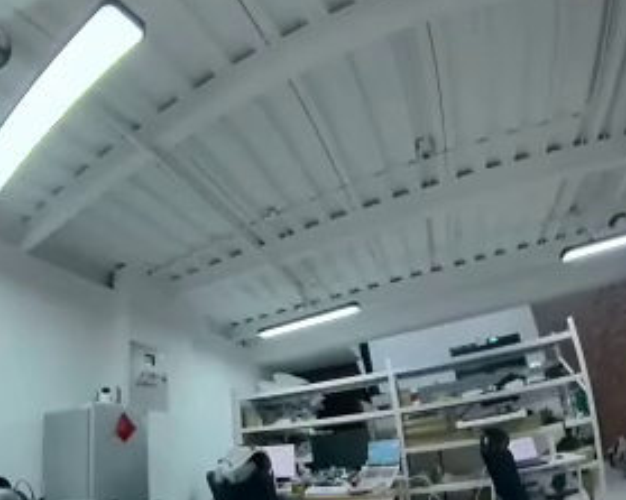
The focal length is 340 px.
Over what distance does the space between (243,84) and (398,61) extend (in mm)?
1146

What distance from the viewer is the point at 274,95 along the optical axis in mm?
2423

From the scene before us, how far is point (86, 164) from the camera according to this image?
7.306 ft

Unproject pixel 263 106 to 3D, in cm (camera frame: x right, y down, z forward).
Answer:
(-32.5, -105.5, 247.5)

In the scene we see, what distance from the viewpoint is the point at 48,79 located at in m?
1.288

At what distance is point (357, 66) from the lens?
2.399m

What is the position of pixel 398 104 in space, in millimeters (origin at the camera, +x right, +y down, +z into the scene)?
(680, -1139, 2715)

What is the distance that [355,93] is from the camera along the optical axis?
256.9 centimetres

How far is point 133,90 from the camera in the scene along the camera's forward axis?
198.2cm

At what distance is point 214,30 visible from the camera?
6.186 feet

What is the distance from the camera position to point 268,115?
253.9 cm

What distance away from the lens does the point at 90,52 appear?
128.3cm

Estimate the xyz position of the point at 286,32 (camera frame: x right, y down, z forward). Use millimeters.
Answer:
(-109, -1334, 2008)
